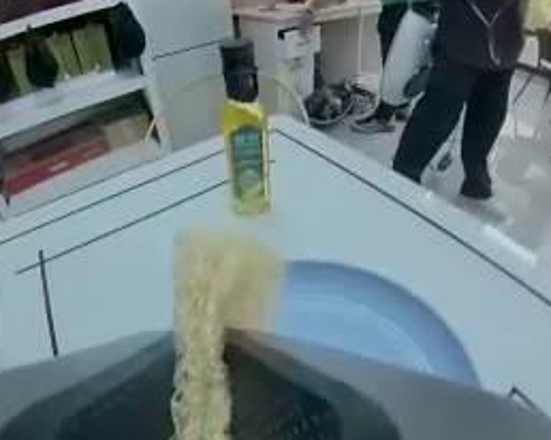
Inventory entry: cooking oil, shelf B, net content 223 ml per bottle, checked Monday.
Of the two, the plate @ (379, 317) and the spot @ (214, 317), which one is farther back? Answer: the plate
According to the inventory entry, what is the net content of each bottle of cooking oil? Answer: 223 ml
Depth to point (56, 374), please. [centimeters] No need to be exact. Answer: 6 cm
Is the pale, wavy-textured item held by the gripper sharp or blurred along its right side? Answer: Blurred
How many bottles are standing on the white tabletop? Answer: There is one bottle on the tabletop.
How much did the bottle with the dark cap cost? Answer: The photo doesn't show what the bottle cost, so I can't tell.
